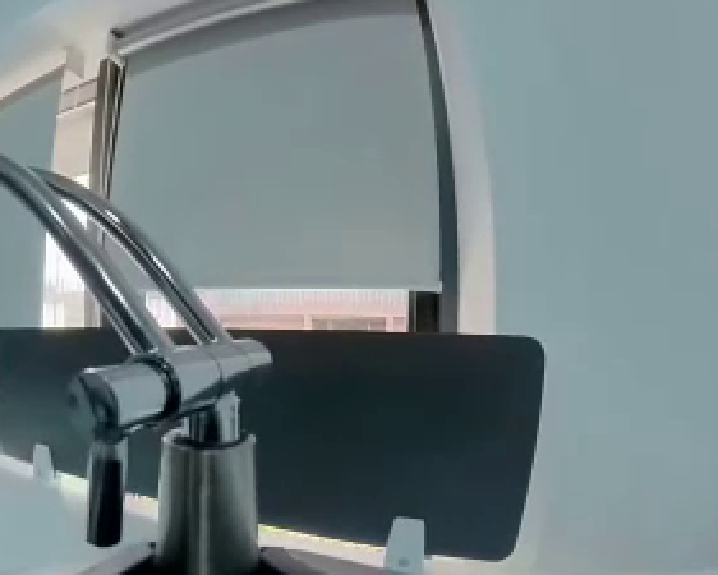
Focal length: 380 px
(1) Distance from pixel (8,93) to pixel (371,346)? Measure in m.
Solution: Approximately 1.238 m
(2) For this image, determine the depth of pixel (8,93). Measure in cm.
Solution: Approximately 78.9 cm
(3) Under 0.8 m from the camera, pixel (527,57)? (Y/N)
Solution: Y
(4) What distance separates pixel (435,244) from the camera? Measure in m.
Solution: Approximately 0.724 m
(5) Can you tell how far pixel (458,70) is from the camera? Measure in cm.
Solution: Approximately 61.4 cm
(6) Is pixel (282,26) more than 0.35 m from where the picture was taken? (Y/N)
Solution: Y
